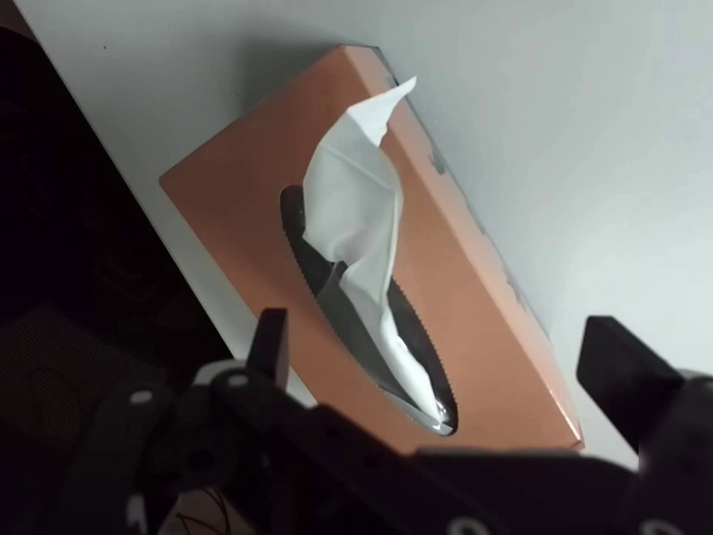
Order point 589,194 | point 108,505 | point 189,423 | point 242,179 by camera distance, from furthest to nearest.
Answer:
point 589,194 > point 242,179 > point 189,423 > point 108,505

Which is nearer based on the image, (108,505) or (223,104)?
(108,505)

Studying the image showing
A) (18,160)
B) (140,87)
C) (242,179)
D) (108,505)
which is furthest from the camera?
(18,160)

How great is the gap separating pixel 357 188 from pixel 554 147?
0.21 m

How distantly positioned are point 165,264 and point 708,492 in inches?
21.36

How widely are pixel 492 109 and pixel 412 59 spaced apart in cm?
6.0

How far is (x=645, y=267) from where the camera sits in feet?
1.21

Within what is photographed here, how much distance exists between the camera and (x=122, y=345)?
1.749 ft

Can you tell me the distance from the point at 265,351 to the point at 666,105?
308 millimetres

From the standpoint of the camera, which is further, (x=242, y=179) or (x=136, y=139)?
(x=136, y=139)

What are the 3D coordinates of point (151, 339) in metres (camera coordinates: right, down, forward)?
(-0.207, 0.073, 0.542)

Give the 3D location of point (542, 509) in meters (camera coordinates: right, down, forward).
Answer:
(0.028, 0.037, 0.084)

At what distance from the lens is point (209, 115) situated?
0.38m

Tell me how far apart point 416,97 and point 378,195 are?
0.625 ft

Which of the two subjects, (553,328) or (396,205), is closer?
(396,205)

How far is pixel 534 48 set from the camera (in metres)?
0.33

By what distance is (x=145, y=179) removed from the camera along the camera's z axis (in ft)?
1.34

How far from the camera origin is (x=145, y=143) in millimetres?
399

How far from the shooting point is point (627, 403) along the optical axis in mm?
139

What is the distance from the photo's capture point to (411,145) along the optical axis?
0.852 ft

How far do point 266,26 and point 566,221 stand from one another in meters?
0.23

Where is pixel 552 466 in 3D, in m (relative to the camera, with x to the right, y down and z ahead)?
(0.034, 0.034, 0.095)

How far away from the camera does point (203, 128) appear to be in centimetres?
38.7
